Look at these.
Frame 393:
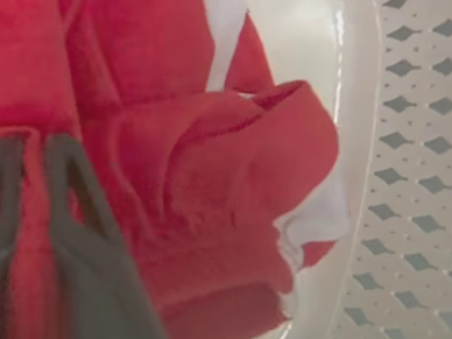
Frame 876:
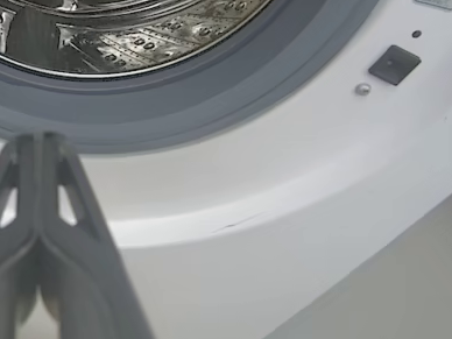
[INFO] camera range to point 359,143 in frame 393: 9 inches
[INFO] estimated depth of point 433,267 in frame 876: 53 inches
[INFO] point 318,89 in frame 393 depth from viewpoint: 9 inches
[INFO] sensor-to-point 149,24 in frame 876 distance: 30 inches
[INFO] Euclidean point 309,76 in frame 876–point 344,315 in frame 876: 29 inches
